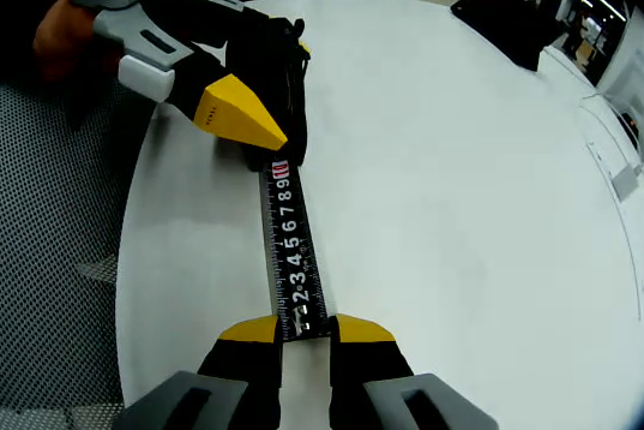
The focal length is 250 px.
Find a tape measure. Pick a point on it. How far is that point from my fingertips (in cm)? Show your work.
Where the fingertips would meet: pixel (314, 305), depth ≈ 12.5 cm
Tape measure: pixel (302, 316), depth ≈ 10.5 cm
Forward = object depth − fingertip depth = 10.5 − 12.5 = -2.0 cm
Right of the fingertips ≈ -0.6 cm
Down from the fingertips ≈ -0.4 cm
Distance = √(forward² + right² + down²) = √((-2.0)² + (-0.6)² + (-0.4)²) = 2.1 cm
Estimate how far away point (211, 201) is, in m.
0.168
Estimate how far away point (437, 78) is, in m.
0.235
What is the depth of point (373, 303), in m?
0.132
